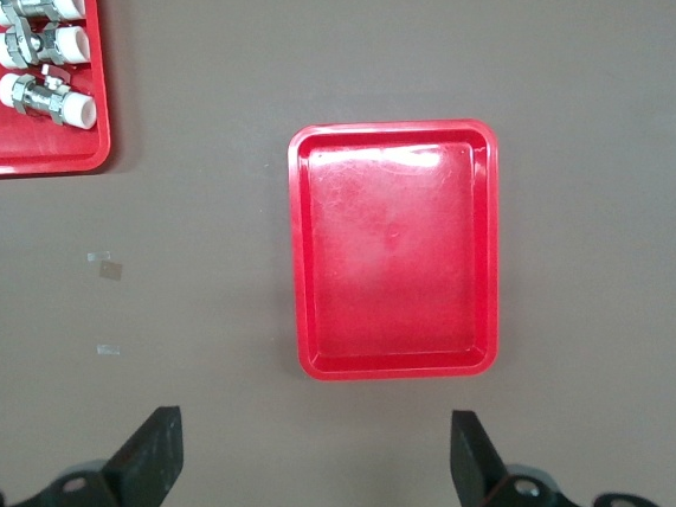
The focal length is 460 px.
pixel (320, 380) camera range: 612 mm.
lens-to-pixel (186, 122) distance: 604 mm.
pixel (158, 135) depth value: 608 mm.
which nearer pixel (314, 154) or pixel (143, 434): Pixel (143, 434).
